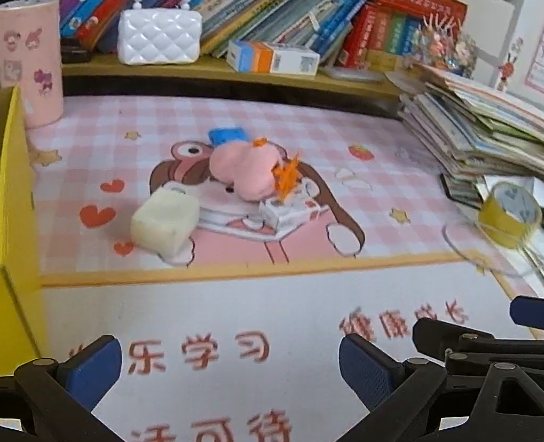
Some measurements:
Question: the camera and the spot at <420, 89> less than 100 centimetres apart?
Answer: yep

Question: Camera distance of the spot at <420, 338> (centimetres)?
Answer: 19.1

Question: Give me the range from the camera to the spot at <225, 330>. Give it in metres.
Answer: 0.272

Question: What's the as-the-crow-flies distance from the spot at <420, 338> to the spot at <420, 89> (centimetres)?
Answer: 58.1

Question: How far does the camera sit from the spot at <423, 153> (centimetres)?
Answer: 59.5

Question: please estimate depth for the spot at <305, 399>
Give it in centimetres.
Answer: 24.2

